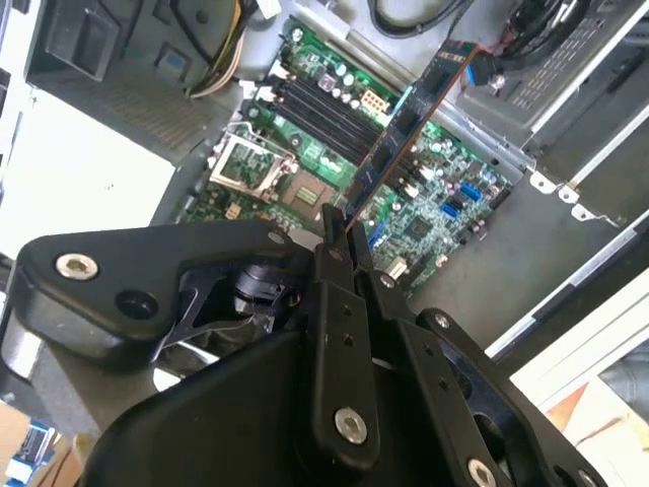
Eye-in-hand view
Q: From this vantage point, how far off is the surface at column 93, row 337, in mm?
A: about 64 millimeters
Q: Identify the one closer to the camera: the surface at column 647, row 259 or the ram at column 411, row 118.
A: the ram at column 411, row 118
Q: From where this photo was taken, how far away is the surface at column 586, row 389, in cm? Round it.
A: about 83 centimeters
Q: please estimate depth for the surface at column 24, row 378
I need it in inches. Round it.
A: about 3 inches
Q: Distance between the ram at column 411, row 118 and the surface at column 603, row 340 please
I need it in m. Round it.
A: about 0.51 meters
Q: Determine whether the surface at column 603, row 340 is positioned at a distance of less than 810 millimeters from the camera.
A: yes
